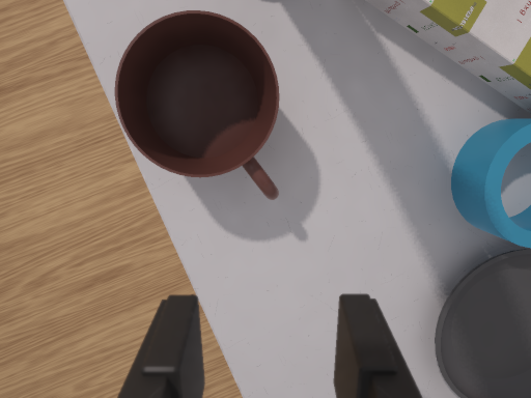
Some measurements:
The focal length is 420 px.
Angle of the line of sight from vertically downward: 12°
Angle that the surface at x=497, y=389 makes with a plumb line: 62°
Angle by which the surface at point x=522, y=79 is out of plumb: 0°
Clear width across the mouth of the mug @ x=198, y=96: 4 in
